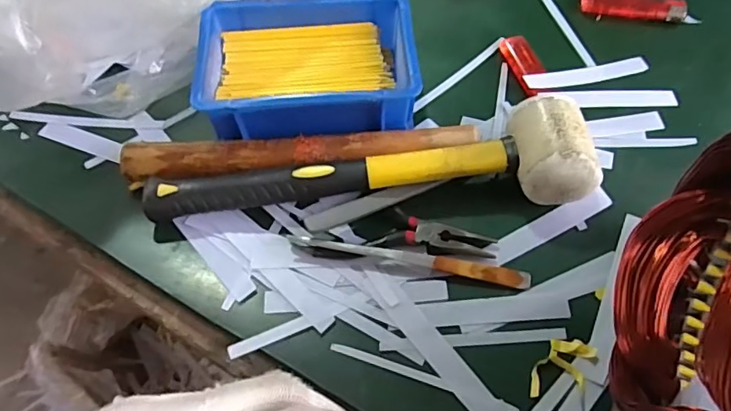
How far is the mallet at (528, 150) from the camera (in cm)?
34.7
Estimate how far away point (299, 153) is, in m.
0.352
